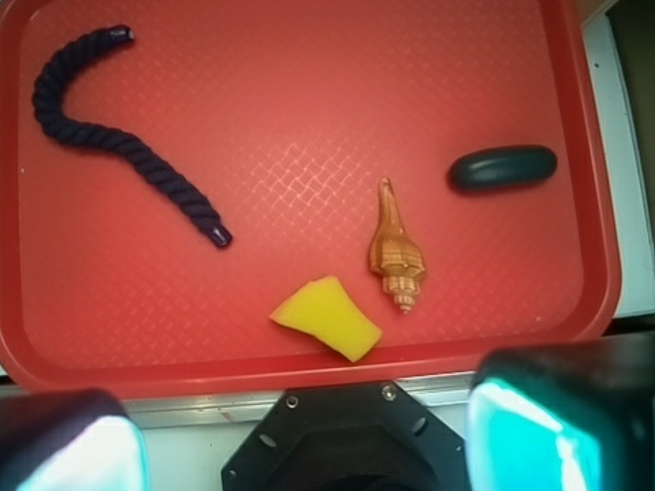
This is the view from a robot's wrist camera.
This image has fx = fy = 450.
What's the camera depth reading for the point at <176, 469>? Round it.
about 0.28 m
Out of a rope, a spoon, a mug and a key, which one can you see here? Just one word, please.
Rope
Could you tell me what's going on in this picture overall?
A red tray with a textured surface holds a few separate items: a dark twisted rope, a brown spiral shell, a yellow foam-like piece and a smooth dark oblong object. Parts of a black gripper, with bright cyan patches on its fingers, show along the bottom edge.
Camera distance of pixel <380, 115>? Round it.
about 0.31 m
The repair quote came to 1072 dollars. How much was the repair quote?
1072 dollars
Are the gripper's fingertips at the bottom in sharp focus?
No, they look blurry.
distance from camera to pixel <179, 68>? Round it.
about 0.31 m
